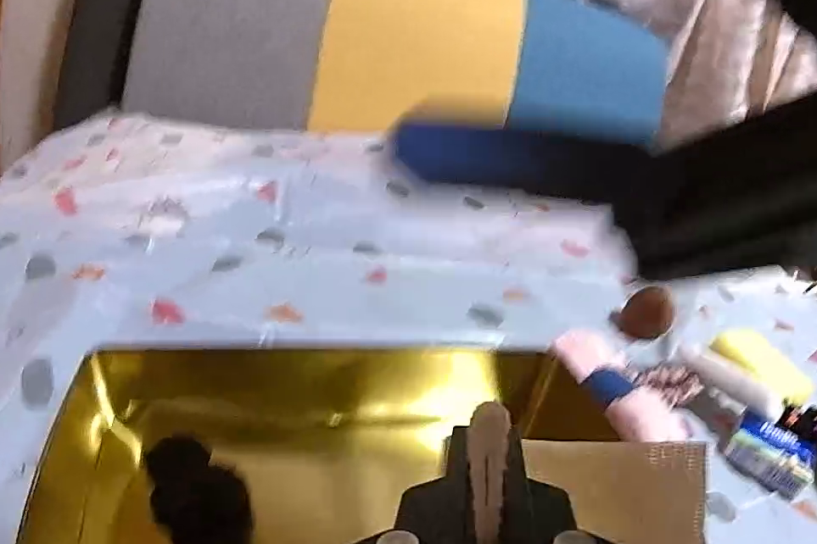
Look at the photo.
1. farther from camera: the spotted pale tablecloth at (156, 261) or the brown ball at (649, 311)?
brown ball
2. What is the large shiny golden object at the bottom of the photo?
It is an open box or tray with a shiny gold inside.
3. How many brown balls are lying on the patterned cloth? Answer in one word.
One
4. please estimate depth for the open gold box at (292, 388)
Use centimetres.
27.4
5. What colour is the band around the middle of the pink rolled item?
The band is dark blue.
6. What's the camera's distance to the blue-white pack at (772, 457), in centimetres?
33.4
7. Check whether the width of the brown ball at (649, 311) is under 3 centimeters. Return a boolean.
False
